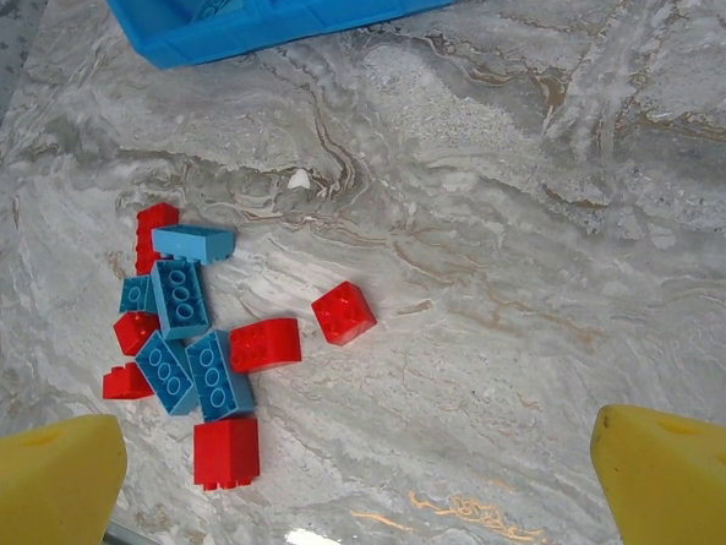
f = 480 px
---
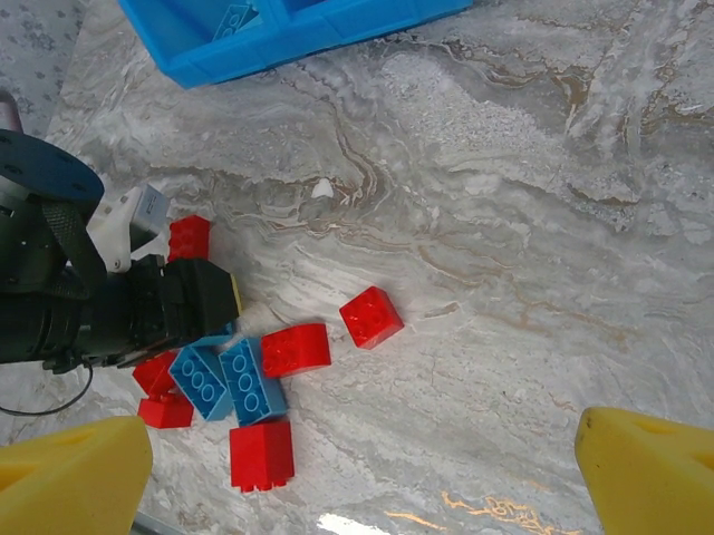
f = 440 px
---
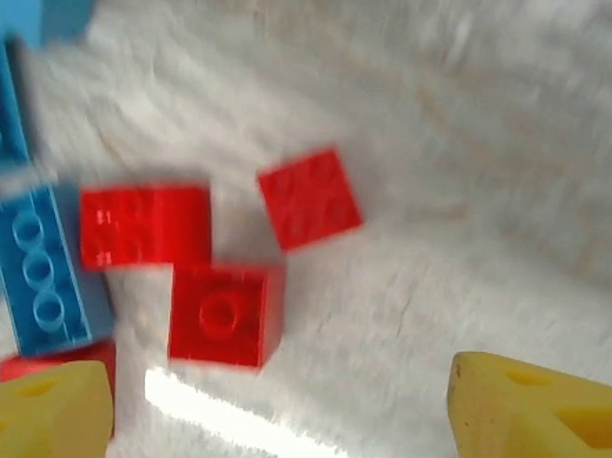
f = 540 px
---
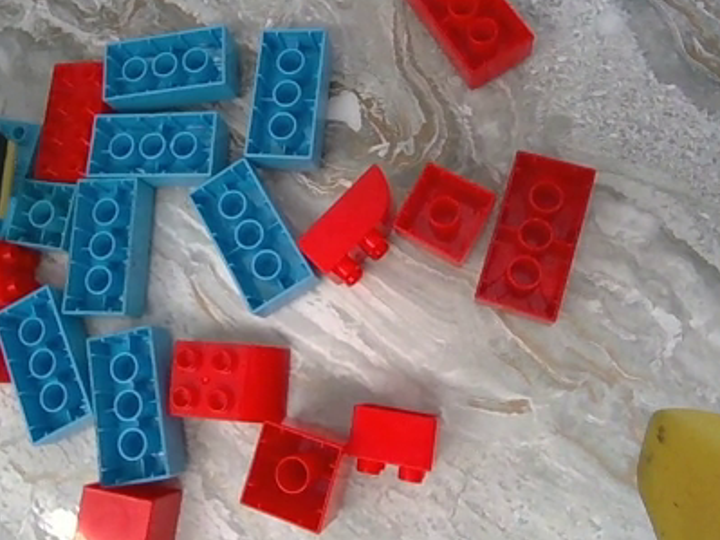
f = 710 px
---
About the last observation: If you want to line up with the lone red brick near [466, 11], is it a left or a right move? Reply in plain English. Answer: Relative to the end effector, the lone red brick near [466, 11] falls on the right.
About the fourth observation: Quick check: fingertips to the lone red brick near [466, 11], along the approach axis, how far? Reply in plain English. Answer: Looking down the gripper's axis, the fingertips are behind the lone red brick near [466, 11] by 0.249 m.
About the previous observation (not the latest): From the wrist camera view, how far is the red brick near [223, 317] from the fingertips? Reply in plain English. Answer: The gap between the jaw tips and the red brick near [223, 317] is about 0.087 m.
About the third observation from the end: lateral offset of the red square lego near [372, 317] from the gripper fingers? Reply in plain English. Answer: The off-center distance of the red square lego near [372, 317] from the gripper centerline is 0.009 m to the right.
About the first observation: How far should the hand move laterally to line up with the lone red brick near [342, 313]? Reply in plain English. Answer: The lateral offset of the lone red brick near [342, 313] from the gripper fingertips is 0.007 m to the left.
